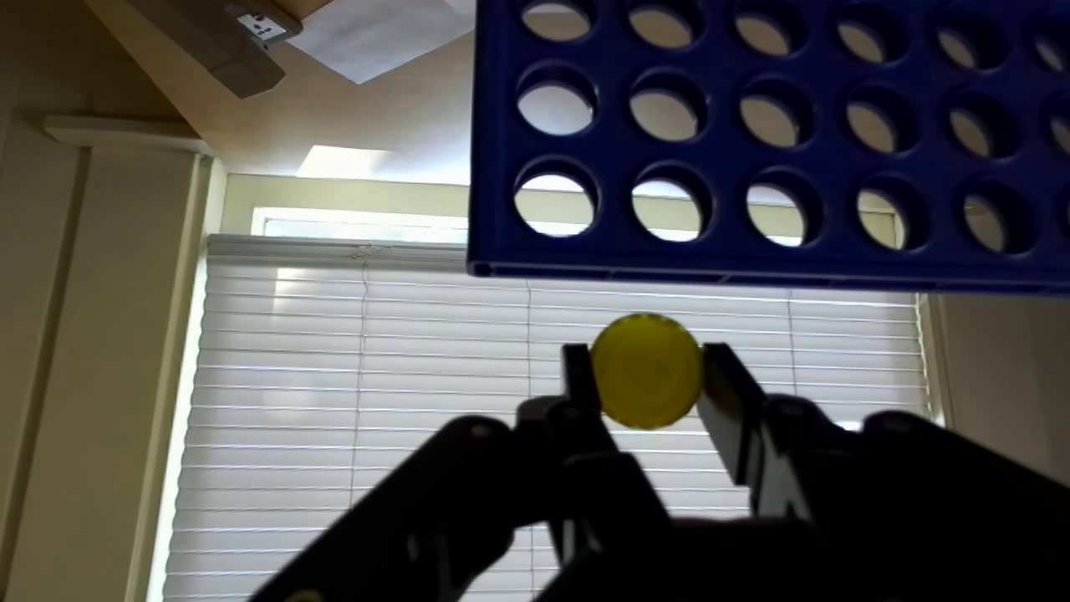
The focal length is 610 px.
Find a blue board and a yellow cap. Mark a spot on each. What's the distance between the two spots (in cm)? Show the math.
Blue board: pixel (1008, 90), depth ≈ 19.9 cm
Yellow cap: pixel (644, 349), depth ≈ 15.5 cm
Difference across the image ≈ 14.9 cm
Depth difference = 19.9 − 15.5 = 4.4 cm
Straight-line distance = √(difference across the image² + depth difference²) = √(14.9² + 4.4²) = 15.5 cm
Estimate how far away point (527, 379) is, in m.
0.716
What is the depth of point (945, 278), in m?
0.184
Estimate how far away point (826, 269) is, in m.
0.181
